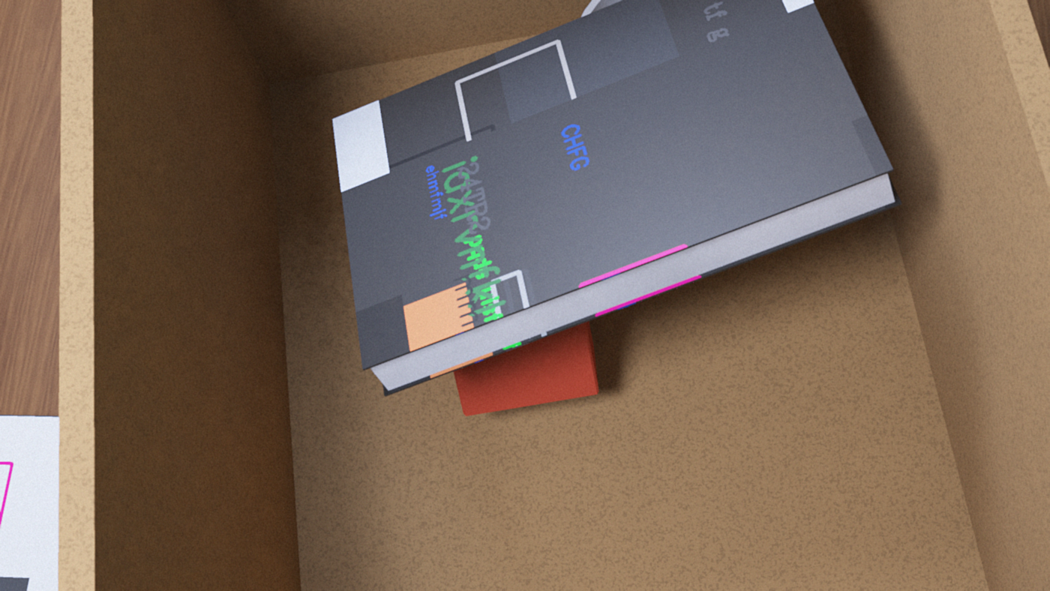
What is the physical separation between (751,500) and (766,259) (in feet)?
0.36

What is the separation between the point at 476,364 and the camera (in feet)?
1.95

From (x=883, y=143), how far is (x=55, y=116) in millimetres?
408

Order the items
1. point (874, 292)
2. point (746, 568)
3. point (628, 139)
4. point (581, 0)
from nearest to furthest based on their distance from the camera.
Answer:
point (628, 139) → point (746, 568) → point (874, 292) → point (581, 0)

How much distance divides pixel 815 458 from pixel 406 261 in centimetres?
19.4

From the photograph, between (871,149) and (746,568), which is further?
(746,568)

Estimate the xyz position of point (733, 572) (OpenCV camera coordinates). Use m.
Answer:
(0.085, 0.113, 0.591)

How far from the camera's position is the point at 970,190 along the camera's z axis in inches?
19.46

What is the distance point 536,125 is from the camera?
0.56m

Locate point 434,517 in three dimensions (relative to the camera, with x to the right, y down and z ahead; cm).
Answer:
(-3.9, 9.5, 61.7)

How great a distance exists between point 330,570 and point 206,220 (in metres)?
0.16

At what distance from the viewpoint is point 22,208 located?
0.71 metres

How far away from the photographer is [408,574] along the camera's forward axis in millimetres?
609

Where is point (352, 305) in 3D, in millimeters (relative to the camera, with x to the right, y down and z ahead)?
(-79, 5, 662)

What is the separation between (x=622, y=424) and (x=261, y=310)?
16.4 cm

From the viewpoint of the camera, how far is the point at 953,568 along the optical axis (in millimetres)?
580

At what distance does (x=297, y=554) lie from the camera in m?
0.62

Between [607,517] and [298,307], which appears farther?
[298,307]

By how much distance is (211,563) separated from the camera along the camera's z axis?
50.0 centimetres

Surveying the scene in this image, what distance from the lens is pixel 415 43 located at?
2.302 ft

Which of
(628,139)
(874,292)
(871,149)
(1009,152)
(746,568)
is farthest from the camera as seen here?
(874,292)

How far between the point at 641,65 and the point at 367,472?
0.698ft
